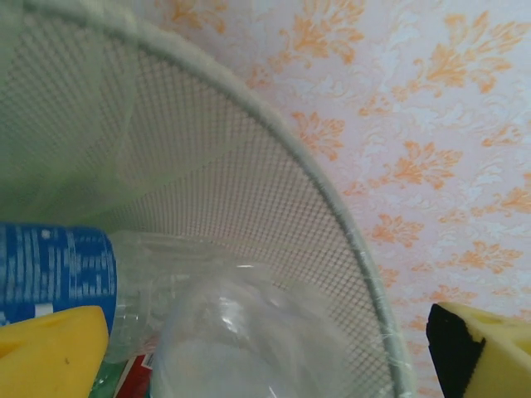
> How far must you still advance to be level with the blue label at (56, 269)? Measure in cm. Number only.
4.6
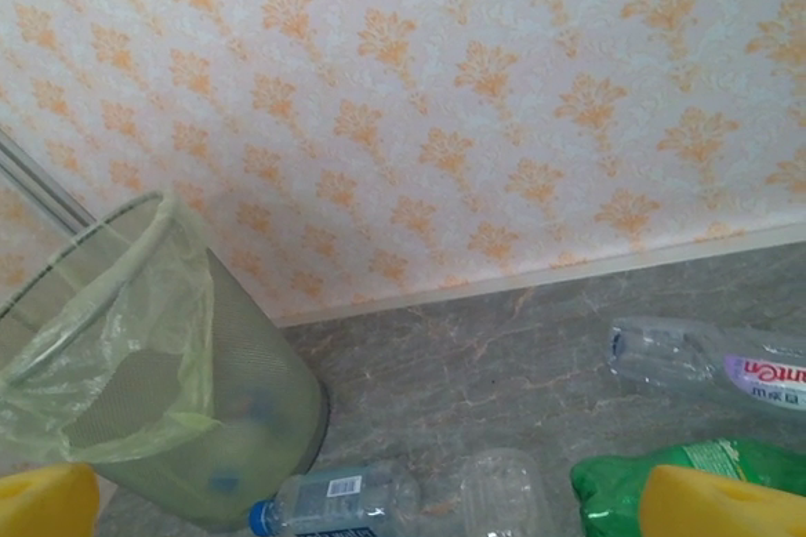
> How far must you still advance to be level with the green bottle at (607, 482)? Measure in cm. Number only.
17.5
